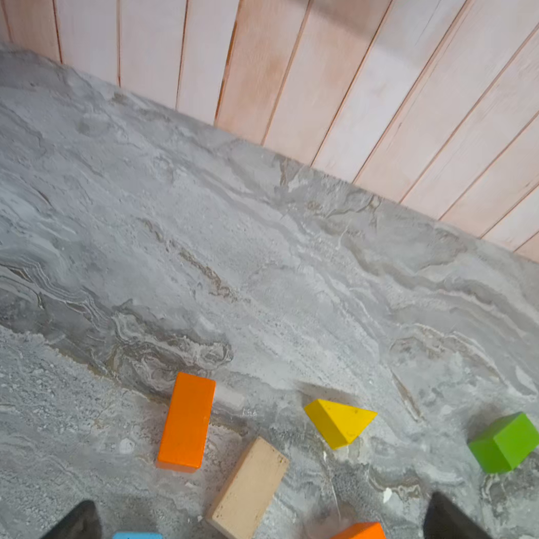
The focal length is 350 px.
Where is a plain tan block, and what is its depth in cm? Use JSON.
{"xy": [245, 498], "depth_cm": 22.8}
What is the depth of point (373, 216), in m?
0.459
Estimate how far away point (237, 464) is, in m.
0.250
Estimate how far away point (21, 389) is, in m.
0.240
